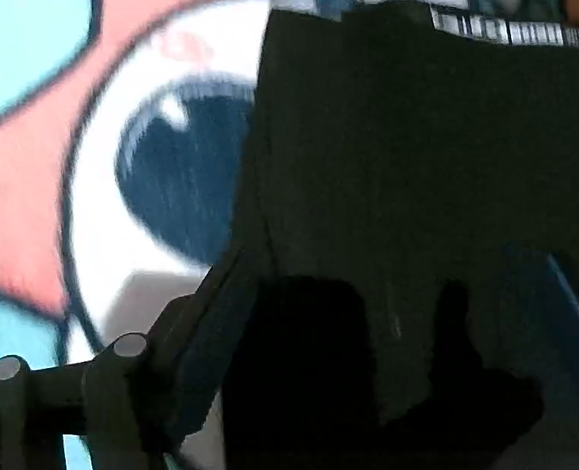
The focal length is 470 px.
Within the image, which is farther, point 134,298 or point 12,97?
point 12,97

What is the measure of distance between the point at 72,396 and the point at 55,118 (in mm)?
168

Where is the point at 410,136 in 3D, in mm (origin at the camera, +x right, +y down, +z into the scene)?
(53, -43, 196)

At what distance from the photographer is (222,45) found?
21.8 cm

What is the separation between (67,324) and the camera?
0.596 feet

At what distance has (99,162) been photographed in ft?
0.660

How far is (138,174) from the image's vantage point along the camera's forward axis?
200 mm

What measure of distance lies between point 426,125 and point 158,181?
4.82 inches

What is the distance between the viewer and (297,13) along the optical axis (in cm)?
21.9

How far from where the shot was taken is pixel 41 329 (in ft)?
0.593

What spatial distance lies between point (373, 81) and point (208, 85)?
7.8 centimetres

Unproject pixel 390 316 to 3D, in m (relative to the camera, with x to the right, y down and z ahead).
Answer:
(0.038, 0.032, 0.178)

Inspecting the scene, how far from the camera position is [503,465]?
0.508ft

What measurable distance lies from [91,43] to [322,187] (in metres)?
0.147

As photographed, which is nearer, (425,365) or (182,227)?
(425,365)

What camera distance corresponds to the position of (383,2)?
0.720 ft

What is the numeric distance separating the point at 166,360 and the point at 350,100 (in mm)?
155

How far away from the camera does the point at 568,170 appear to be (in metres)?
0.189

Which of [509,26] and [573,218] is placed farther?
[509,26]

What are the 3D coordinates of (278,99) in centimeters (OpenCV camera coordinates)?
(-0.6, -6.1, 20.5)

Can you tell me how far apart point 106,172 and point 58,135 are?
1.39 inches
